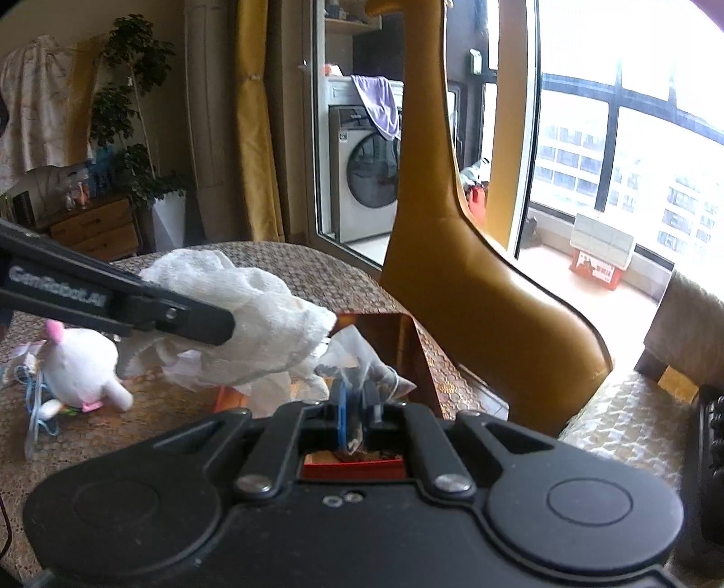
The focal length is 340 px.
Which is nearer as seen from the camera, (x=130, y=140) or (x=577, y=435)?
(x=577, y=435)

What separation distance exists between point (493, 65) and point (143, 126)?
2457 mm

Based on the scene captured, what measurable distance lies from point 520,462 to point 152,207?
6.204 feet

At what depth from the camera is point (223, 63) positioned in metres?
1.27

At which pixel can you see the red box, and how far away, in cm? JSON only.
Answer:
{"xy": [410, 348], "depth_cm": 34.6}

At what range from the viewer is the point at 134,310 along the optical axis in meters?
0.09

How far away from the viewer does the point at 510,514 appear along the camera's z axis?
0.149ft

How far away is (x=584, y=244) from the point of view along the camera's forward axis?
5.447ft

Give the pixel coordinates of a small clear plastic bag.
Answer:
[358,358]

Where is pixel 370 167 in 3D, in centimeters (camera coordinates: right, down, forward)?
(7.9, -81.6, 182.6)

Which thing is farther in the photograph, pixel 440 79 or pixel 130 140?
pixel 130 140

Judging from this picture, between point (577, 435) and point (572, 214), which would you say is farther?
point (572, 214)

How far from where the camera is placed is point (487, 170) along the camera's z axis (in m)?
2.33

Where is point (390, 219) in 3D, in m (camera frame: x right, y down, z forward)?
(0.218, -0.571, 2.096)

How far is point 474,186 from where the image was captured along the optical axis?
2.18 m

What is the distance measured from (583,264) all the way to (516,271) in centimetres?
150.6

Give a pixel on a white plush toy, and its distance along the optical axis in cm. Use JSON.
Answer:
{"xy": [77, 362], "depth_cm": 26.8}

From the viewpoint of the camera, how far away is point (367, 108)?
1.60 meters

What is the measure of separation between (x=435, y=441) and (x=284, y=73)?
1712 mm

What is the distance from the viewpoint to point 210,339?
0.431 ft
